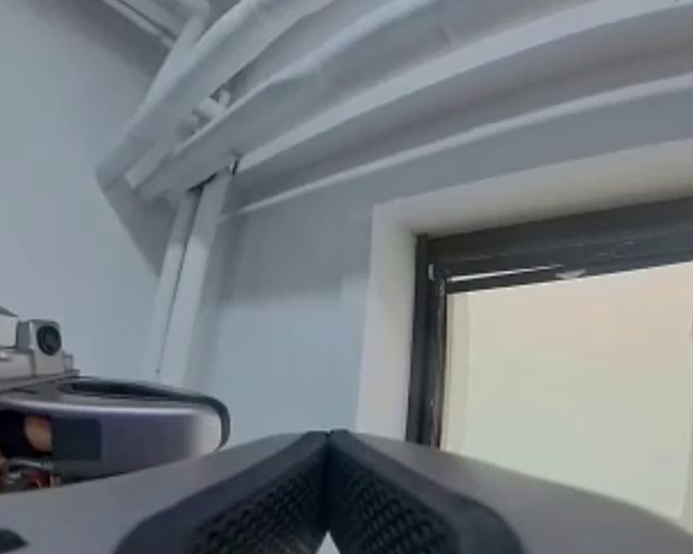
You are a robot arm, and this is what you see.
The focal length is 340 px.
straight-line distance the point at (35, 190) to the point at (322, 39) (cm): 133.6
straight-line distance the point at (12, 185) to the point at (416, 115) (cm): 153.2
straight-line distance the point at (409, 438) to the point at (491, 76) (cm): 100.5
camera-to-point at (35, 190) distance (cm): 107.4
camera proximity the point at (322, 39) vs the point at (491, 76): point at (491, 76)
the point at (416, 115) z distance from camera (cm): 90.1
